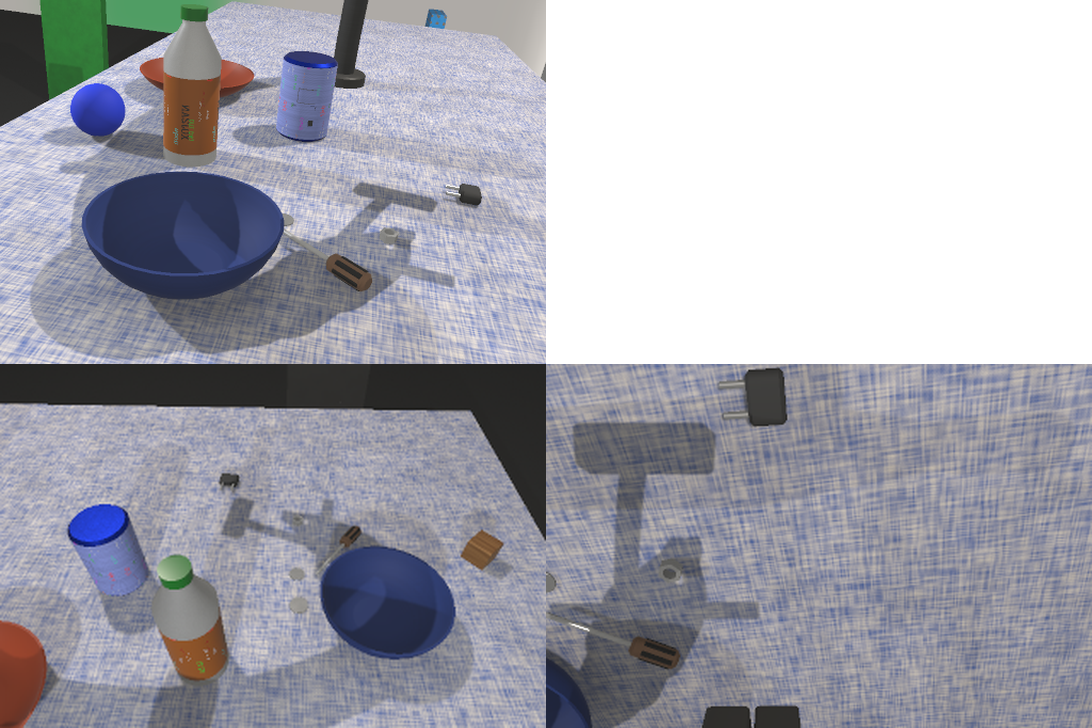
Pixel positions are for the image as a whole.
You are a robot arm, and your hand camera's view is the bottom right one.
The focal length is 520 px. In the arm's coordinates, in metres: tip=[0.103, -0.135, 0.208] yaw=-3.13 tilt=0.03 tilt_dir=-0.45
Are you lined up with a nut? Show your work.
Nut: pixel (667, 574)
Where the gripper would land: (786, 371)
Gap right in the picture: about -0.094 m
Gap up in the picture: about -0.153 m
Picture right, in the arm's axes = (cos(yaw), sin(yaw)) = (cos(-3.13), sin(-3.13)) = (-1.000, -0.012)
Picture up, in the arm's axes = (-sin(yaw), cos(yaw)) = (0.012, -1.000)
Move = gap right * picture right + gap up * picture up = -0.094 * (-1.000, -0.012) + (-0.153) * (0.012, -1.000) = (0.092, 0.154) m
Target = tip + move = (0.103, -0.135) + (0.092, 0.154) = (0.195, 0.019) m
Length of the move = sqrt(0.092^2 + 0.154^2) = 0.179 m
Lined up (within 0.02 m)? 0.179 >= 0.02, so no
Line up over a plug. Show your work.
Plug: pixel (761, 397)
Where the gripper would land: (786, 371)
Gap right in the picture: about -0.014 m
Gap up in the picture: about -0.012 m
Picture right, in the arm's axes = (cos(yaw), sin(yaw)) = (cos(-3.13), sin(-3.13)) = (-1.000, -0.012)
Picture up, in the arm's axes = (-sin(yaw), cos(yaw)) = (0.012, -1.000)
Move = gap right * picture right + gap up * picture up = -0.014 * (-1.000, -0.012) + (-0.012) * (0.012, -1.000) = (0.014, 0.012) m
Target = tip + move = (0.103, -0.135) + (0.014, 0.012) = (0.117, -0.123) m
Length of the move = sqrt(0.014^2 + 0.012^2) = 0.018 m
Lined up to begin with (within 0.02 m)? 0.018 < 0.02, so yes
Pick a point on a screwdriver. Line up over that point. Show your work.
Screwdriver: pixel (637, 644)
Where the gripper would land: (786, 371)
Gap right in the picture: about -0.128 m
Gap up in the picture: about -0.221 m
Picture right, in the arm's axes = (cos(yaw), sin(yaw)) = (cos(-3.13), sin(-3.13)) = (-1.000, -0.012)
Picture up, in the arm's axes = (-sin(yaw), cos(yaw)) = (0.012, -1.000)
Move = gap right * picture right + gap up * picture up = -0.128 * (-1.000, -0.012) + (-0.221) * (0.012, -1.000) = (0.125, 0.223) m
Target = tip + move = (0.103, -0.135) + (0.125, 0.223) = (0.228, 0.088) m
Length of the move = sqrt(0.125^2 + 0.223^2) = 0.256 m
Lined up to begin with (within 0.02 m)? 0.256 >= 0.02, so no
